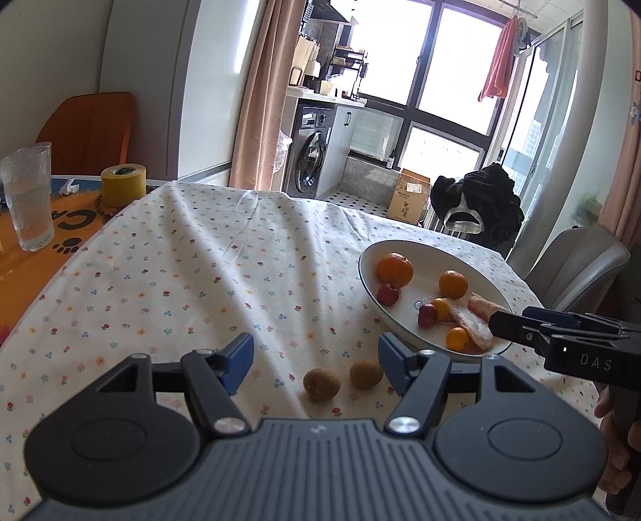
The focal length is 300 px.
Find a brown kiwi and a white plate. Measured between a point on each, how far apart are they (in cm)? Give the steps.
Brown kiwi: pixel (321, 382), depth ~ 21.1 cm
White plate: pixel (428, 261), depth ~ 39.8 cm
Difference in the image plane ~ 17.9 cm
Depth difference = 39.8 - 21.1 = 18.7 cm
Total distance = sqrt(difference in the image plane**2 + depth difference**2) = sqrt(17.9**2 + 18.7**2) = 25.9 cm
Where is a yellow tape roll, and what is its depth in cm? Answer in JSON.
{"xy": [123, 181], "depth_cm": 38.0}
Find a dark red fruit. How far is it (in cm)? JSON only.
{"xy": [388, 295], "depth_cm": 32.1}
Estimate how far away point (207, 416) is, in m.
0.061
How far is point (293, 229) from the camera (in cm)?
43.8
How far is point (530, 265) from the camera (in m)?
1.154
